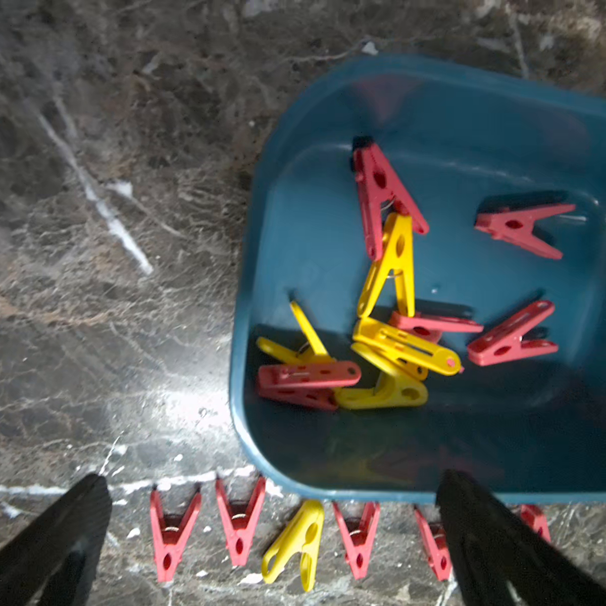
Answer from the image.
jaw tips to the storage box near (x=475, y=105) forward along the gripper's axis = 0.088 m
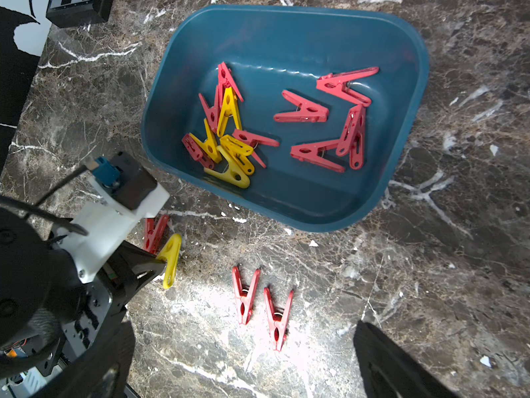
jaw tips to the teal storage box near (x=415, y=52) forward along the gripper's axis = 0.124 m
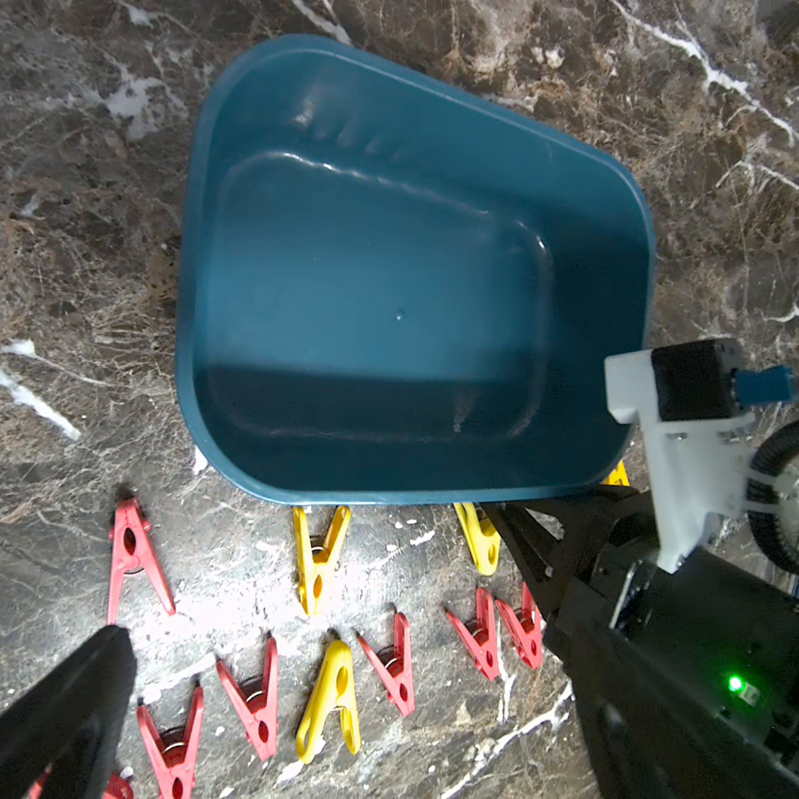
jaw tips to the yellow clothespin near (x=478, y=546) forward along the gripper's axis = 0.148 m
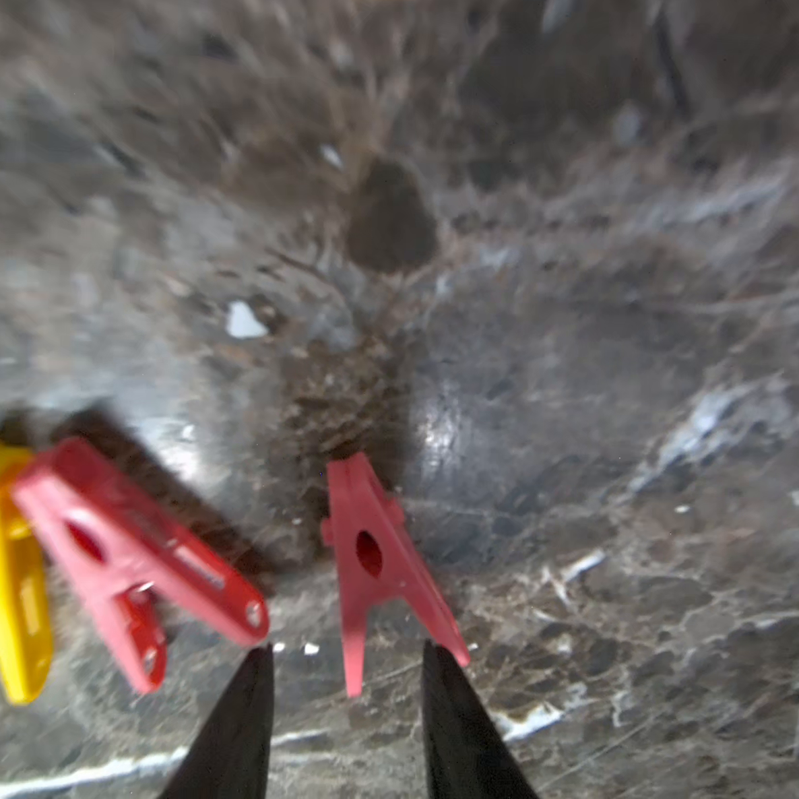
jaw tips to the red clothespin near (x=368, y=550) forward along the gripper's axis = 0.008 m
